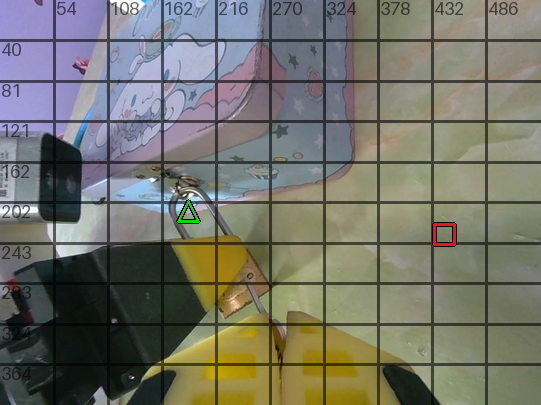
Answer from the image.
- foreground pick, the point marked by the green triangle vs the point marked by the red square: the point marked by the red square
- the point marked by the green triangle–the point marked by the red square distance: 17.8 cm
